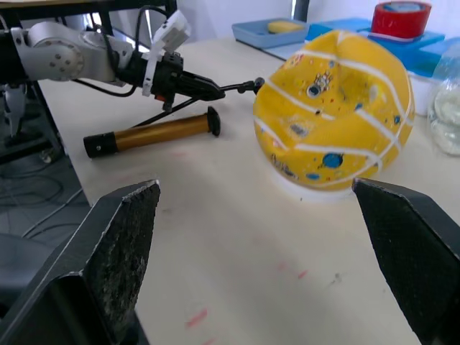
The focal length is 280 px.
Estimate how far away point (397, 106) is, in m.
0.25
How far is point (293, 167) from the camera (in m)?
0.29
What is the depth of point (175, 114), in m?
0.48
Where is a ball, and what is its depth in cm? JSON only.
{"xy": [334, 108], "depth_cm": 30.8}
